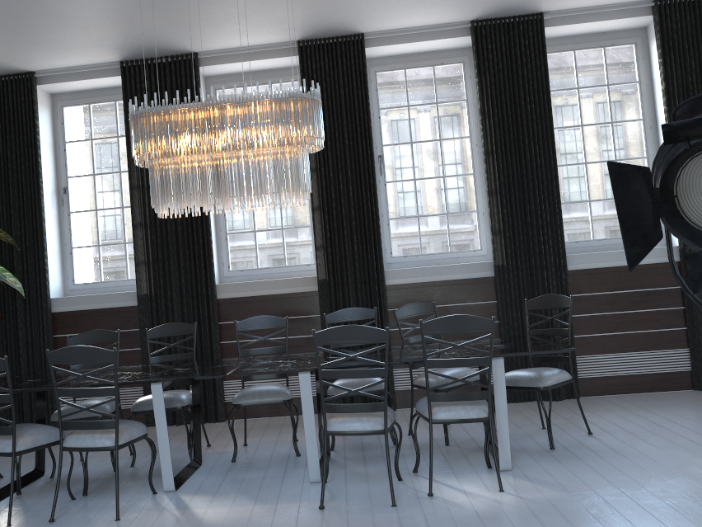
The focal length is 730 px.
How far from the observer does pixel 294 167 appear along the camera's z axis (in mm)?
4579

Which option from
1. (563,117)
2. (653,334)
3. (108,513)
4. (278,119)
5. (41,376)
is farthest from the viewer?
(563,117)

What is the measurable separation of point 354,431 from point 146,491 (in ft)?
4.84

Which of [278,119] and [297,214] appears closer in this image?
[278,119]

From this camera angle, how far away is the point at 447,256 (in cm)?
671

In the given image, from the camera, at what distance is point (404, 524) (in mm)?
3567

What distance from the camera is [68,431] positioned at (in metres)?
6.62

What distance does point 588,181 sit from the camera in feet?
21.8

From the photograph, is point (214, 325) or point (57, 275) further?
point (57, 275)

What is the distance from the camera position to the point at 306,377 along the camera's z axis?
14.0ft

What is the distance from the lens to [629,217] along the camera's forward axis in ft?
4.49

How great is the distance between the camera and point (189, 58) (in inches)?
256

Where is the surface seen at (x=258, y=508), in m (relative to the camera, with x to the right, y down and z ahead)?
(-0.50, 1.32, 4.00)

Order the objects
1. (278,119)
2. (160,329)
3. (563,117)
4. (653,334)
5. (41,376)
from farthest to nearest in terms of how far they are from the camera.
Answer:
(563,117) → (653,334) → (160,329) → (41,376) → (278,119)

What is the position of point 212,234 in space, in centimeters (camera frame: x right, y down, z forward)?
(-129, -27, 677)

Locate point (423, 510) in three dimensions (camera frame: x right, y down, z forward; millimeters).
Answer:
(364, 1246, 3759)

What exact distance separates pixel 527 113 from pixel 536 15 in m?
0.85

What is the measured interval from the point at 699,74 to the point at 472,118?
1.92 metres

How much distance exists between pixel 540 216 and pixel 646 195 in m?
4.96

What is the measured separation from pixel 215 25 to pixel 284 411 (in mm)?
3348

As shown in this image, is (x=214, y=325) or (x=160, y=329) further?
(x=214, y=325)

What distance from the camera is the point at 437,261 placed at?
6730mm

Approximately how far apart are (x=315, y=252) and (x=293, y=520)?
3.00 m
